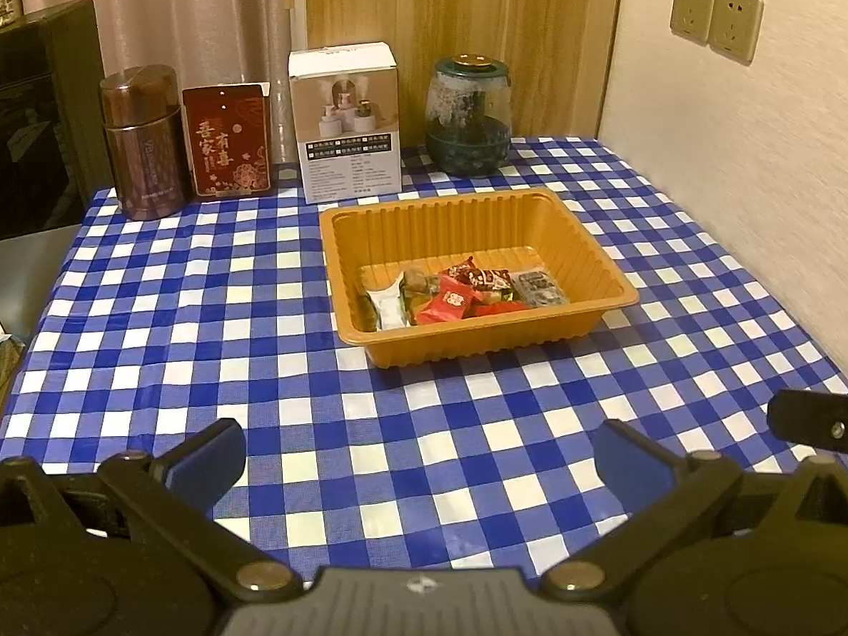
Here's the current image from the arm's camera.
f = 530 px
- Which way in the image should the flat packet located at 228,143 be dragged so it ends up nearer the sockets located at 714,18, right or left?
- Right.
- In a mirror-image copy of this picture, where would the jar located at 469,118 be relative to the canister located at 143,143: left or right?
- Left.
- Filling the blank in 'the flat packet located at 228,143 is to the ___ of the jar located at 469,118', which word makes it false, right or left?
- Right.
